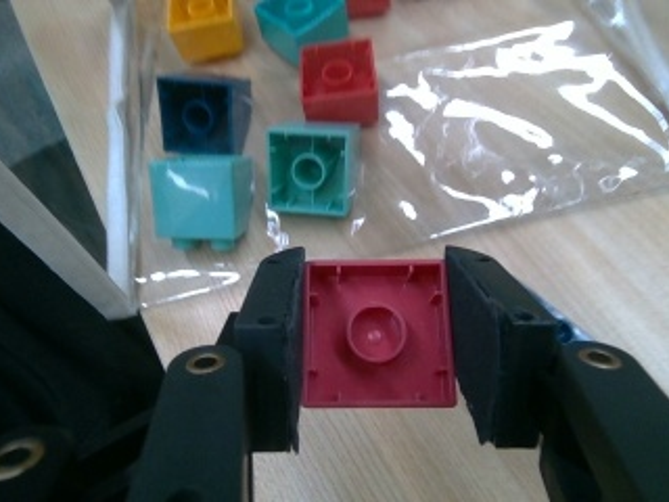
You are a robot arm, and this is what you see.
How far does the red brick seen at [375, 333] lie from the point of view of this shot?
about 91 mm
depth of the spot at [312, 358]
about 91 mm
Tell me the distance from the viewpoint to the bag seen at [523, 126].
about 194 mm
